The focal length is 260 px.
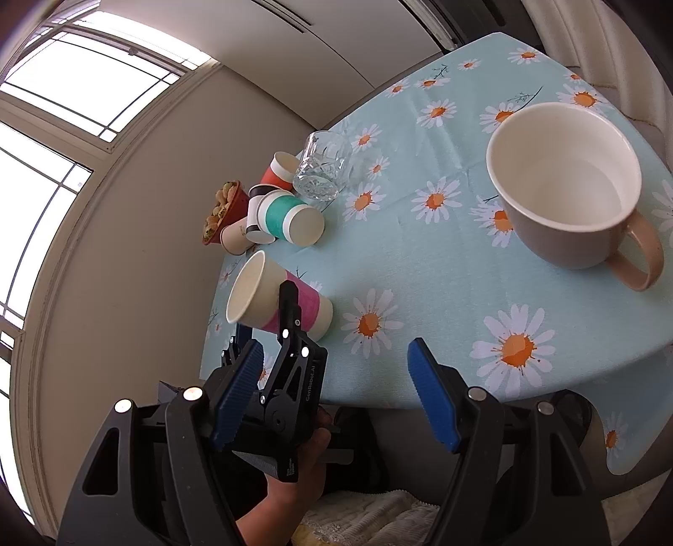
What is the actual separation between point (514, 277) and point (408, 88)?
14.66 inches

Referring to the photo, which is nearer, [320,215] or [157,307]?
[320,215]

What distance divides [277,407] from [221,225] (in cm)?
47.5

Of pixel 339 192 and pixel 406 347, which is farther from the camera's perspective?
pixel 339 192

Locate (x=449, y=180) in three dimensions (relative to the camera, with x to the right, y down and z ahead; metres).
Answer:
(0.114, -0.097, 0.222)

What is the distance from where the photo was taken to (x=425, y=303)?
0.200 meters

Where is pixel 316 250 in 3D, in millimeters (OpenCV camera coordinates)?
(-23, -39, 344)

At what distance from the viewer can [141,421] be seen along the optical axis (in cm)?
6.1

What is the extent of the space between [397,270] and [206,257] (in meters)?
0.846

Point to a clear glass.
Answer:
(321,167)

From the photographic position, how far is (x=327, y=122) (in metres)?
1.529

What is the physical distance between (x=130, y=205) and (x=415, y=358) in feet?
3.256

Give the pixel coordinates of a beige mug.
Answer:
(564,189)

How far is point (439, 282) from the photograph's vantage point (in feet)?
0.647

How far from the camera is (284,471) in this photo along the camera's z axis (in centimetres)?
15.2

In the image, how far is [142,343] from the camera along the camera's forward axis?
638 millimetres

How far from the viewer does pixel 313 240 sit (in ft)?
1.129

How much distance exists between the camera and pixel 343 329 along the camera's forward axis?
0.843 ft

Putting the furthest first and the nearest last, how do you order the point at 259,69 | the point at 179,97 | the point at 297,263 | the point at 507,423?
the point at 259,69, the point at 179,97, the point at 297,263, the point at 507,423
